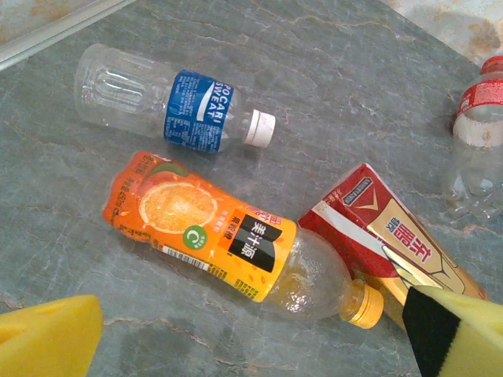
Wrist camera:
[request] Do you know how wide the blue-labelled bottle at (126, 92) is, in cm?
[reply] It's about 5.7 cm across.
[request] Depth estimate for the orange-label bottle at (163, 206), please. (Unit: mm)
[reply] About 198 mm.
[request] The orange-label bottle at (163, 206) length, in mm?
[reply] I'd say 120 mm.
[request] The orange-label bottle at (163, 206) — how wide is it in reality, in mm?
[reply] My estimate is 54 mm.
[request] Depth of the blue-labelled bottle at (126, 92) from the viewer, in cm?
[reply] Roughly 23.6 cm from the viewpoint.
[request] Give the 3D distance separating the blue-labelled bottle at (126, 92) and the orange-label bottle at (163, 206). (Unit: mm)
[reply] approx 101 mm
